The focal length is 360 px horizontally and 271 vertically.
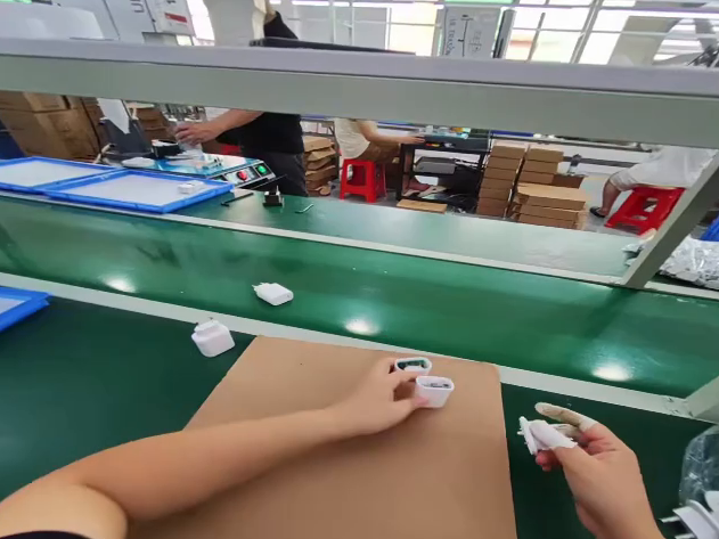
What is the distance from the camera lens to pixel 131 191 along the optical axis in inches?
50.00

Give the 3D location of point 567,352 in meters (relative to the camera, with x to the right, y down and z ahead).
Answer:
(0.542, 0.285, 0.854)

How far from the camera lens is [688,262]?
0.776 m

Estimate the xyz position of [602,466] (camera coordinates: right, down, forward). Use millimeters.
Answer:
(207, 221, 254)

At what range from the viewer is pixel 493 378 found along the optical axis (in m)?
0.470

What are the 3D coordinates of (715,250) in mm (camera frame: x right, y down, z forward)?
(856, -64, 807)

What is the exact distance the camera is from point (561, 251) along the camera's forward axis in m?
0.966

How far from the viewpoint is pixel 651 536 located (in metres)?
0.212

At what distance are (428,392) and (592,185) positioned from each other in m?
3.696

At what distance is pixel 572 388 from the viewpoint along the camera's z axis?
1.488 ft

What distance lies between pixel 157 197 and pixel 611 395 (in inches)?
53.37

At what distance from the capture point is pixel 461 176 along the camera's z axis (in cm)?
320.6

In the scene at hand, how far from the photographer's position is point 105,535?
8.49 inches

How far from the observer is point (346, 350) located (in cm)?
54.7

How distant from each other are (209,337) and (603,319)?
2.741ft
